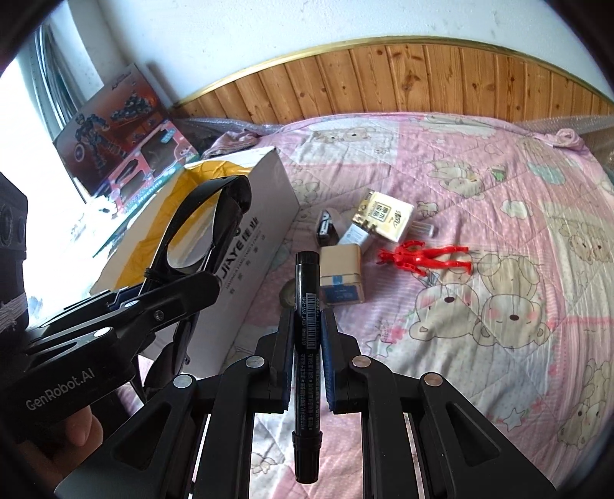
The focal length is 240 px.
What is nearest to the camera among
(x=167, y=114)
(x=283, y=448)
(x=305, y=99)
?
(x=283, y=448)

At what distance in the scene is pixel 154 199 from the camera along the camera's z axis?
37.1cm

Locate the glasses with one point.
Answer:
(192,238)

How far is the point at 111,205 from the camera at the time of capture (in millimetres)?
594

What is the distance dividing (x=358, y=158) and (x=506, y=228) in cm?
31.2

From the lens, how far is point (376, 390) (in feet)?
0.207

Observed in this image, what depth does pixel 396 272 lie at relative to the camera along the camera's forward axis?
10.63 inches

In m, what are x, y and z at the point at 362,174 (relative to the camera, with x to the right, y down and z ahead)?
(0.106, -0.146, 0.409)

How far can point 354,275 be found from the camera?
23.6 cm

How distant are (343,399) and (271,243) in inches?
11.14

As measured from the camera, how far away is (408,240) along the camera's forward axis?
0.286m

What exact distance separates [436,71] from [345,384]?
64.8 cm

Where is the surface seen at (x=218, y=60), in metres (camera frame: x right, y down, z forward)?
(-0.268, -0.605, 0.516)

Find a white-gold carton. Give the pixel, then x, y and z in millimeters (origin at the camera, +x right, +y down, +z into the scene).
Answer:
(386, 215), at (106, -50, 289)

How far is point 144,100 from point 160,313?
3.098 feet

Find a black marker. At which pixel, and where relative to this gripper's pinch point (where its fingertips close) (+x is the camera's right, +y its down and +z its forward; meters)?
(306, 276), offset (0.000, -0.024, -0.003)

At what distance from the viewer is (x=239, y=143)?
63.7cm

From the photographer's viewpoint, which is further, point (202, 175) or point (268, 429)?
point (202, 175)

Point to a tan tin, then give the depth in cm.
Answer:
(342,276), 23.9 cm

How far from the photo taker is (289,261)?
33.5 cm

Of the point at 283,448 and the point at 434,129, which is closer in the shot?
the point at 283,448
